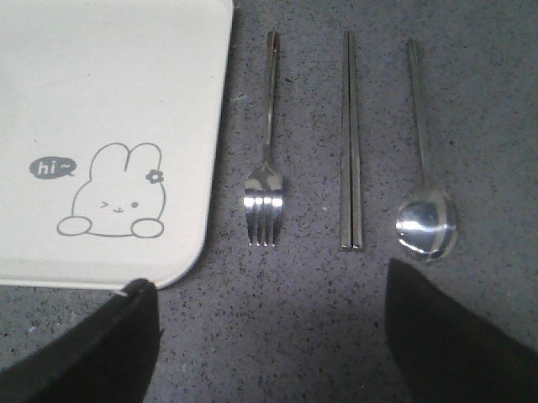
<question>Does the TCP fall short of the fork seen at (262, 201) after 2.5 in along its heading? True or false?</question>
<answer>true</answer>
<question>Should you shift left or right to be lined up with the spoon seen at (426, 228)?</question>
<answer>right</answer>
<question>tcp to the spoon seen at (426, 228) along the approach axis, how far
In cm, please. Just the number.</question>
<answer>14</answer>
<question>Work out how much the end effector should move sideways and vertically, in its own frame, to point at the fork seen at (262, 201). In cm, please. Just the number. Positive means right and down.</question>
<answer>(-1, 3)</answer>
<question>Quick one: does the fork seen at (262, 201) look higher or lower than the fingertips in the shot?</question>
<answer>higher</answer>
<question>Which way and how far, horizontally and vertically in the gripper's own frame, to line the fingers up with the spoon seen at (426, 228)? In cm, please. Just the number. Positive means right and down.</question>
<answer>(10, 4)</answer>
